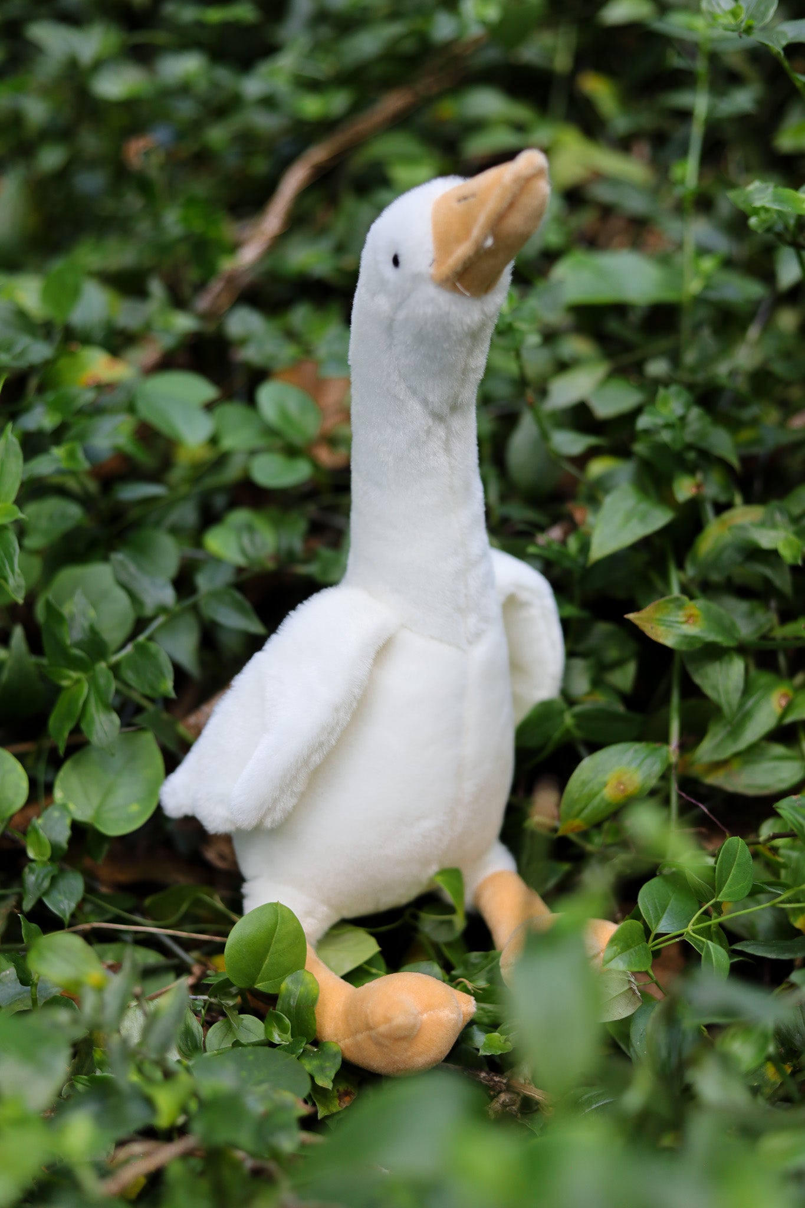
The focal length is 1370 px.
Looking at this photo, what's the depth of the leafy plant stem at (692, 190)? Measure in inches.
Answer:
17.7 inches
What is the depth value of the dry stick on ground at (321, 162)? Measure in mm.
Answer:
576 millimeters
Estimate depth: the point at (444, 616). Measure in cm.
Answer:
35.0 centimeters
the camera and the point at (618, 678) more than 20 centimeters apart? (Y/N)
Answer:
Y
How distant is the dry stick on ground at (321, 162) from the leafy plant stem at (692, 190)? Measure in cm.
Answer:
18.7 centimeters
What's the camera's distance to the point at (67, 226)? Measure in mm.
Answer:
633 millimeters
